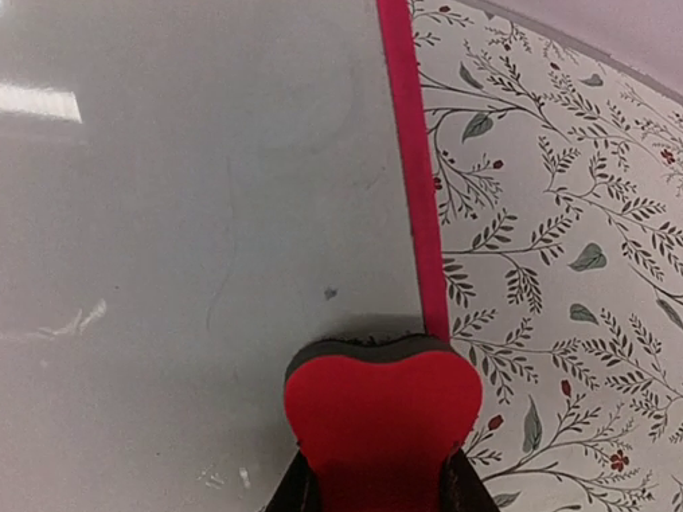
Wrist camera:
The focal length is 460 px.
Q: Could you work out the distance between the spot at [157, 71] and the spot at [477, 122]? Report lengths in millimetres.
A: 270 mm
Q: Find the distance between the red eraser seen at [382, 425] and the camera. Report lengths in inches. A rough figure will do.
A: 3 in
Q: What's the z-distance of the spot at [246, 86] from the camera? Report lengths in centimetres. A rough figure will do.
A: 7 cm
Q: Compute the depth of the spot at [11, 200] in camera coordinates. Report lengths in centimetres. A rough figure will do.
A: 7 cm
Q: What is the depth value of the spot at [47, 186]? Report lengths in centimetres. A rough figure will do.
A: 7 cm
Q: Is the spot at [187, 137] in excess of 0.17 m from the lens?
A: no
